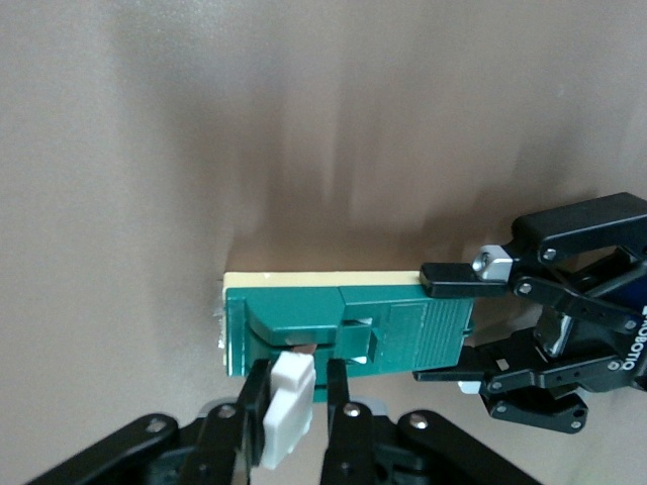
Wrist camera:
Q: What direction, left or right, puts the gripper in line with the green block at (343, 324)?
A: right
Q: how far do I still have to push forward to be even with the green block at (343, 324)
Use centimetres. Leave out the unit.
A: 1.4
